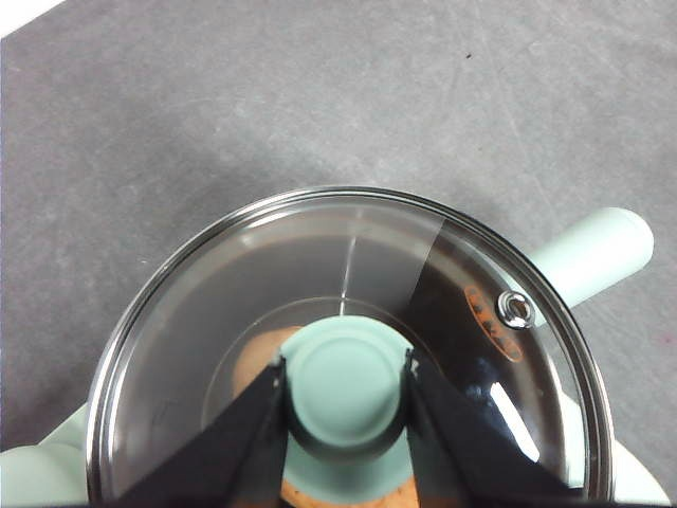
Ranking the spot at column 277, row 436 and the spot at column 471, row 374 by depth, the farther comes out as the spot at column 471, row 374.
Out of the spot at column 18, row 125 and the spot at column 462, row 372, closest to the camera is the spot at column 462, row 372.
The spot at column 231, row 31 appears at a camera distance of 407mm.
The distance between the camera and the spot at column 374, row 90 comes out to 387mm.
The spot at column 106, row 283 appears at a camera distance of 323mm.
